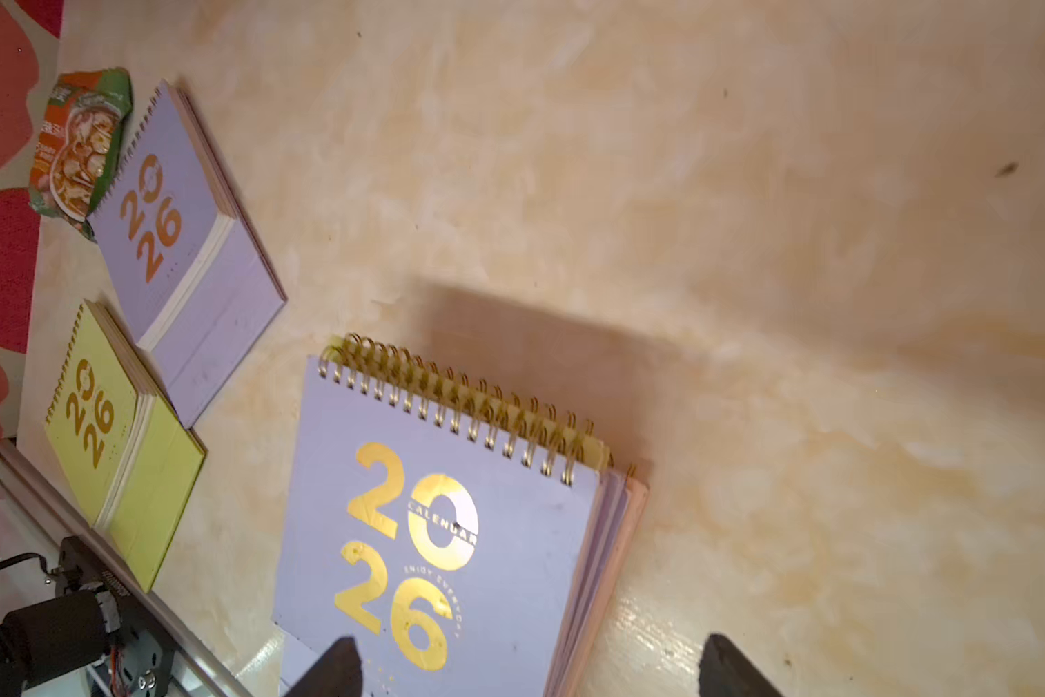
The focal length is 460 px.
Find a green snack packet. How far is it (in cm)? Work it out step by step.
Position in the image: (75, 144)
Edges: (62, 217), (98, 70)
Size in the image = sqrt((98 - 62)**2 + (217 - 70)**2) = 151 px
Real size ~ 13.4 cm
Distance from the camera = focal length * real size / size in the image = 460 * 13.4 / 151 = 40.8 cm
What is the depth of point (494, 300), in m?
0.25
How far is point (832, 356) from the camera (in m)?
0.18
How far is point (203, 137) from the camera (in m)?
0.36
